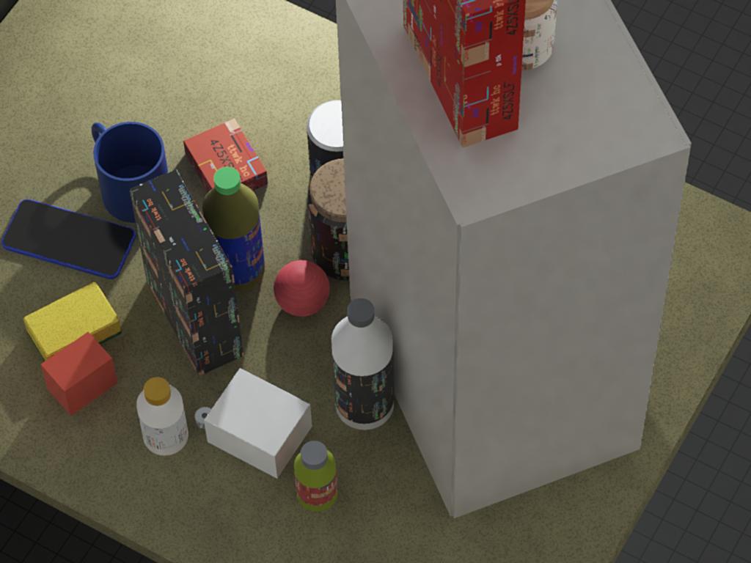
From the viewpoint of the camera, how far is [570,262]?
7.919 feet

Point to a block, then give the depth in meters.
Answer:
(79, 373), 2.850 meters

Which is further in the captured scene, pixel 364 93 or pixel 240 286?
pixel 240 286

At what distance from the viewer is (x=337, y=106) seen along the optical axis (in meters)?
2.975

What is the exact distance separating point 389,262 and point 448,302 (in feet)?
0.774

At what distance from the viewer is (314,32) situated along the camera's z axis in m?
3.169

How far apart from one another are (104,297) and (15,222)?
173 millimetres

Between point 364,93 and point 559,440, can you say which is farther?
point 559,440

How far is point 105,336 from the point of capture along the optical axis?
2.929 metres

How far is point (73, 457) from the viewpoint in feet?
9.390

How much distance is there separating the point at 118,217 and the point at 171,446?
0.333m

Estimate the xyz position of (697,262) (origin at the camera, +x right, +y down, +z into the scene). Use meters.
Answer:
(0.389, -0.023, 2.983)

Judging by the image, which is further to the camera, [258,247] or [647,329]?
[258,247]

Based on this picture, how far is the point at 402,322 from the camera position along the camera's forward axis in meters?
2.698

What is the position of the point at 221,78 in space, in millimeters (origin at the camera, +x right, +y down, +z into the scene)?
(-196, -258, 3134)

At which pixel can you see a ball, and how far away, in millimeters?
(301, 288), 2901 millimeters

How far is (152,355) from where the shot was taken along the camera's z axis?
9.610ft

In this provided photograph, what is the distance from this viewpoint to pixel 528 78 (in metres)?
2.360

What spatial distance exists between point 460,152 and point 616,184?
0.150 m
